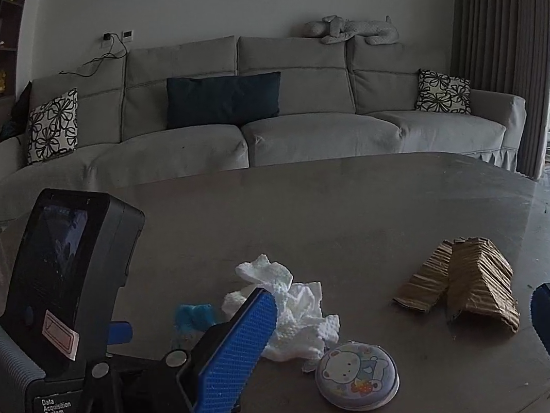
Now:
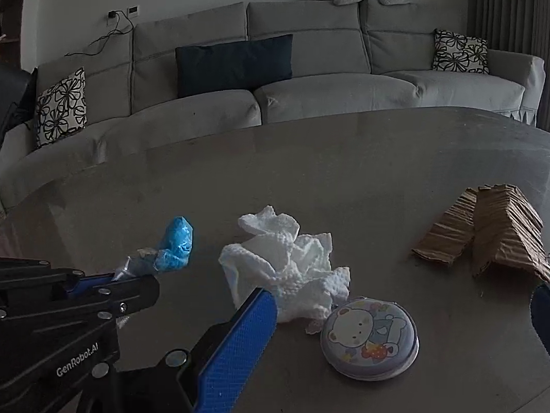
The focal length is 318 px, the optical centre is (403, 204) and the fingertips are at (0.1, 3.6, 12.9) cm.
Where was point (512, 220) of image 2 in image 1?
[482, 272]
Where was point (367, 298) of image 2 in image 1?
[355, 342]
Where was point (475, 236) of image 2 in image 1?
[449, 286]
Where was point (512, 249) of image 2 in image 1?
[481, 298]
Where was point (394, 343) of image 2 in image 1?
[378, 380]
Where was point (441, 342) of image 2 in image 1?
[418, 379]
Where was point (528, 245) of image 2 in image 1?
[496, 295]
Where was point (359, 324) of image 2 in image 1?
[348, 364]
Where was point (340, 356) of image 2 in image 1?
[333, 390]
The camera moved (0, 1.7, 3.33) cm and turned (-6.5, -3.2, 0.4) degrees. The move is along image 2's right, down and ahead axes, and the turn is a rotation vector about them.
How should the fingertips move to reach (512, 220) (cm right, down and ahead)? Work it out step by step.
Same point in image 1: (482, 272)
Lens distortion: too large to triangulate
Depth ≈ 25.1 cm
Right of the camera ≈ 9.0 cm
Down from the camera ≈ 1.3 cm
Offset = (right, down, depth) - fingertips = (9.0, 1.3, 25.1) - (0.1, 3.6, 12.9) = (8.9, -2.3, 12.2) cm
Between the fingers? no
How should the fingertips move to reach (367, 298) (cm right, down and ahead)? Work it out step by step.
Same point in image 1: (355, 342)
Lens distortion: too large to triangulate
Depth ≈ 20.1 cm
Right of the camera ≈ -2.4 cm
Down from the camera ≈ 6.2 cm
Offset = (right, down, depth) - fingertips = (-2.4, 6.2, 20.1) - (0.1, 3.6, 12.9) = (-2.5, 2.6, 7.2) cm
Between the fingers? no
